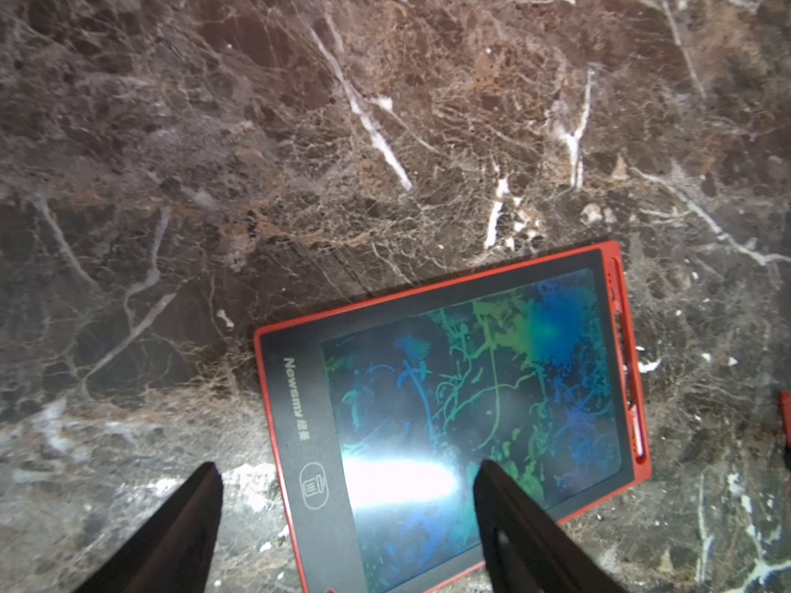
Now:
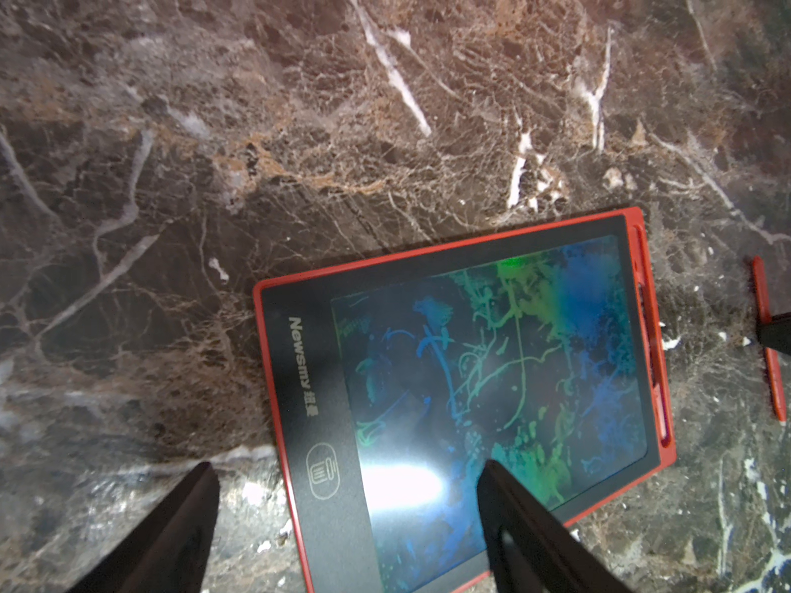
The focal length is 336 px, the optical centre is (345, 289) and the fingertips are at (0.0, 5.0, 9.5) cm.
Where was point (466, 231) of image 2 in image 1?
[444, 273]
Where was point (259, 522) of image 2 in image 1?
[261, 527]
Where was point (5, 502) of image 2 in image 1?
[63, 509]
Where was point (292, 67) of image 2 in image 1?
[285, 140]
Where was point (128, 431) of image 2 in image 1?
[154, 452]
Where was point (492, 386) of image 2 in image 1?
[467, 411]
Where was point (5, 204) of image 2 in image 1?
[57, 275]
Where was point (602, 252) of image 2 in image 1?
[578, 285]
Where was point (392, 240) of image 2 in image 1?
[375, 285]
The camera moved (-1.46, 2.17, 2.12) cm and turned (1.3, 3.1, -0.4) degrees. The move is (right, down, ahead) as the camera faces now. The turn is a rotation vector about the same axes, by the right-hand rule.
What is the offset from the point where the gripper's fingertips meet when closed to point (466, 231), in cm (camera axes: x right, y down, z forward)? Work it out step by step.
Same point in image 1: (444, 273)
Lens distortion: small
With the camera's turn undone = (444, 273) rotated by (-1.3, -3.1, 0.4) degrees = (425, 281)
Shift in y = 281 - 231 = 50 px
Pixels from centre = 281 - 289 = -8 px
Depth = (focal length * move down - pixels from centre * move ahead) / shift = (336 * 2.17 - (-8) * 2.12) / 50 = (729.12 - (-16.96)) / 50 = 746.08 / 50 = 14.9 cm
Right of the camera ~ 5.4 cm
Down from the camera ~ -2.4 cm
From the fingertips = (right, down, depth) - fingertips = (5.4, -2.4, 14.9) - (0.0, 5.0, 9.5) = (5.4, -7.4, 5.4) cm
Would the fingertips close on that exact spot? no
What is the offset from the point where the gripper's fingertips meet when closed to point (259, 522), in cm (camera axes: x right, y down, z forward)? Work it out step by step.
Same point in image 1: (261, 527)
Lens distortion: small
With the camera's turn undone = (261, 527) rotated by (-1.3, -3.1, 0.4) degrees = (238, 542)
Shift in x = 238 - 259 = -21 px
Pixels from centre = 238 - 345 = -107 px
Depth = (focal length * move right - pixels from centre * move ahead) / shift = (336 * (-1.46) - (-107) * 2.12) / (-21) = (-490.56 - (-226.84)) / (-21) = -263.72 / (-21) = 12.6 cm
Right of the camera ~ -3.2 cm
Down from the camera ~ 8.2 cm
From the fingertips = (right, down, depth) - fingertips = (-3.2, 8.2, 12.6) - (0.0, 5.0, 9.5) = (-3.2, 3.2, 3.1) cm
Would the fingertips close on that exact spot? no
